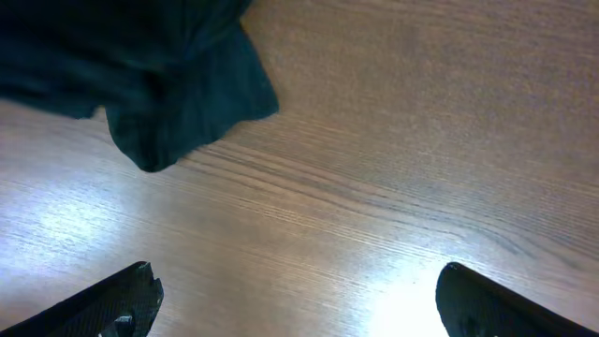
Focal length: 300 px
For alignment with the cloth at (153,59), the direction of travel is left.
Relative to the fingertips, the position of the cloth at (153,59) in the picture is higher.
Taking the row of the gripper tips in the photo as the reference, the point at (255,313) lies below it.
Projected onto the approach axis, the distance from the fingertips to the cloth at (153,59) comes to 0.229 metres.
